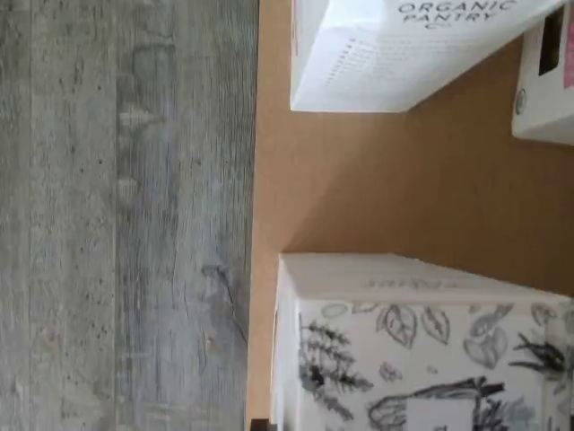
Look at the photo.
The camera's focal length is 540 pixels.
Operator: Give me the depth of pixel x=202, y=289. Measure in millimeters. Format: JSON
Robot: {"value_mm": 372}
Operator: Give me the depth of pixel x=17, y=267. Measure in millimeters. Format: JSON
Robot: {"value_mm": 359}
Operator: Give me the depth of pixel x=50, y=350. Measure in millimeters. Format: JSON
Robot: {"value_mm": 363}
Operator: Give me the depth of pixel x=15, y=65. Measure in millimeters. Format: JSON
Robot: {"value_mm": 355}
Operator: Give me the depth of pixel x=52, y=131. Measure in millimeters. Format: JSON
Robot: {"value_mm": 359}
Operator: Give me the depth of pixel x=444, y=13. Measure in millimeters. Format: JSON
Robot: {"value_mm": 142}
